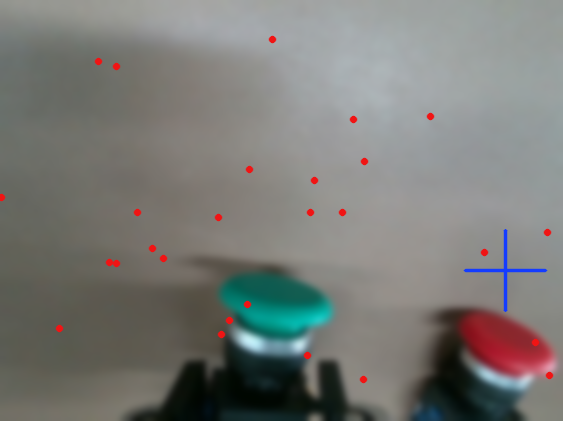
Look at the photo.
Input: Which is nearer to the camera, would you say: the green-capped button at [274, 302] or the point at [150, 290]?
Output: the green-capped button at [274, 302]
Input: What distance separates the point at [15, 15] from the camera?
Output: roughly 0.134 metres
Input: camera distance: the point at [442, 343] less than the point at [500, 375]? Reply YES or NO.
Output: NO
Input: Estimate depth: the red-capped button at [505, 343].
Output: roughly 0.167 metres
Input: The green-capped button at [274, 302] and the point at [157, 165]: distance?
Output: roughly 0.064 metres
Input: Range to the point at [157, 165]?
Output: roughly 0.152 metres
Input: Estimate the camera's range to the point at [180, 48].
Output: roughly 0.142 metres
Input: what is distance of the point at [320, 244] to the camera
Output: roughly 0.168 metres
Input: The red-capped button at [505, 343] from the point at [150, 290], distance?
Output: roughly 0.141 metres
